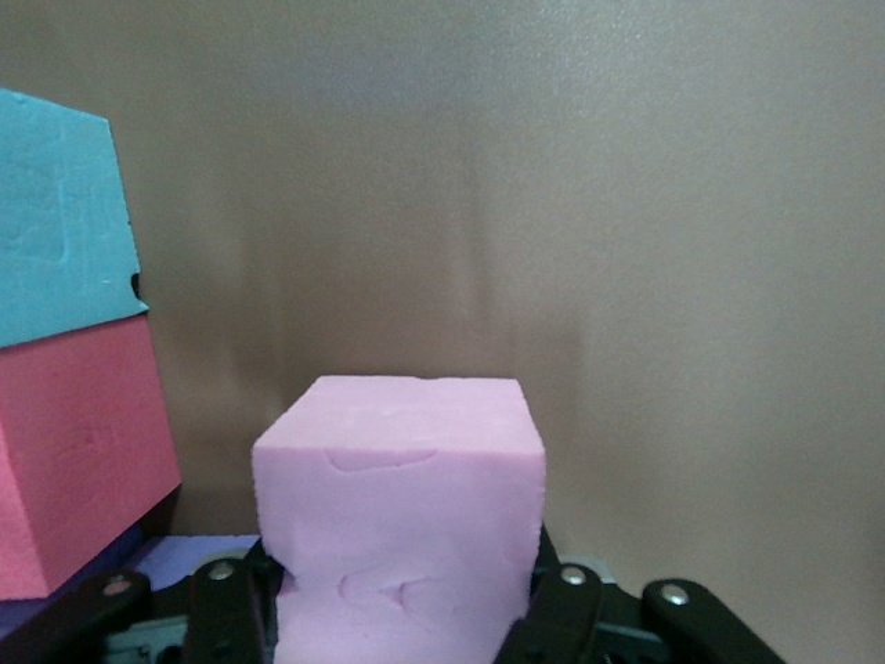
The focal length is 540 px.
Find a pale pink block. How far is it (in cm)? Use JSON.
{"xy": [400, 534], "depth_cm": 11.3}
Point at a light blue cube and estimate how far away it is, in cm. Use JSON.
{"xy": [62, 223], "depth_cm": 13.8}
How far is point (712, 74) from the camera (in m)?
0.149
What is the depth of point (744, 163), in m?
0.154
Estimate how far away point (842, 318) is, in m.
0.161
